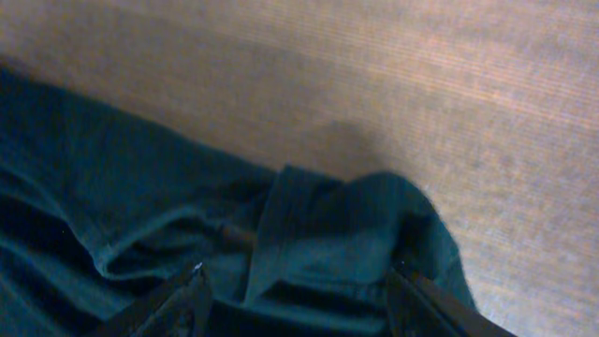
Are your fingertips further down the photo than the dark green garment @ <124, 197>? yes
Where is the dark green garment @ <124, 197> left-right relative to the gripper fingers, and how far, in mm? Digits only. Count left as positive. 100
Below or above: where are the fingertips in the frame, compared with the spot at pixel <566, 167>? below
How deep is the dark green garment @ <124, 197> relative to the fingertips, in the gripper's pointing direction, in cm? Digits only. 7.9
